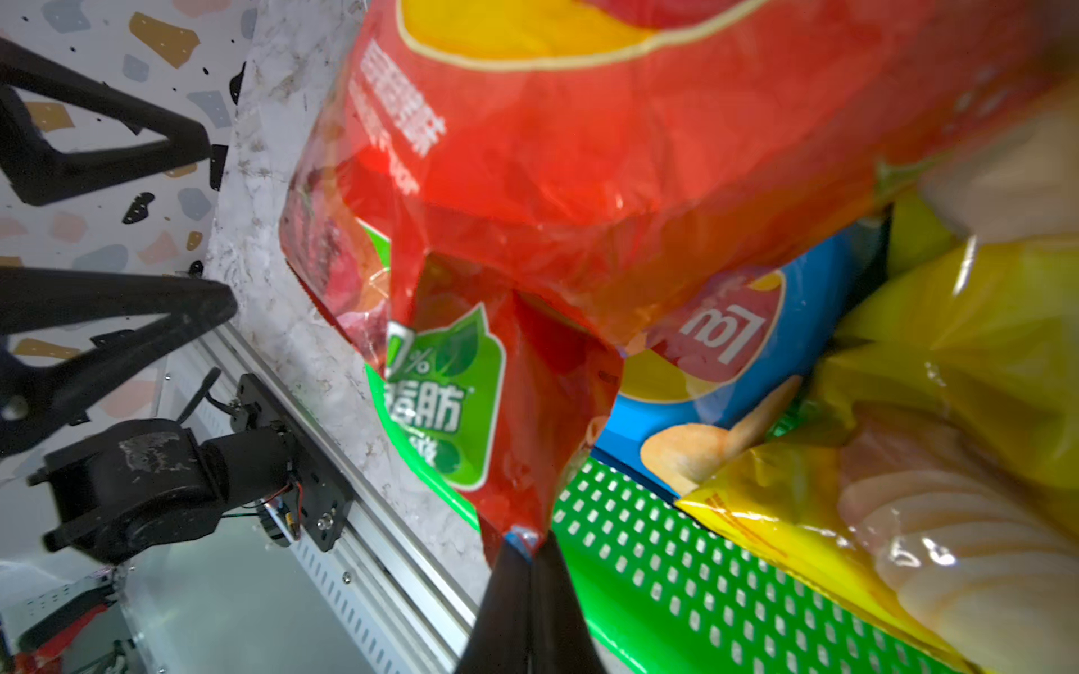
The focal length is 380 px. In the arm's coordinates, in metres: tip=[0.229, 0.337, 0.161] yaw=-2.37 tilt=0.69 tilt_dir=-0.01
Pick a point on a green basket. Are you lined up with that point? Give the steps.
Green basket: at (687, 605)
Spot straight below the gripper: (626, 461)
Offset right in the picture ≈ 0.027 m
Offset up in the picture ≈ -0.043 m
Picture right, in the arm's axes = (cos(yaw), sin(yaw)) = (cos(-2.37), sin(-2.37)) = (-0.717, -0.697)
Picture up, in the arm's axes = (-sin(yaw), cos(yaw)) = (0.697, -0.717)
Move = offset right × picture right + offset up × picture up = 0.027 × (-0.717, -0.697) + (-0.043) × (0.697, -0.717) = (-0.049, 0.012) m
New position = tip + move = (0.229, 0.337) + (-0.049, 0.012) = (0.180, 0.349) m
Length of the move = √((-0.049)² + 0.012²) = 0.050 m
Lined up (within 0.02 m)? 0.050 ≥ 0.02, so no
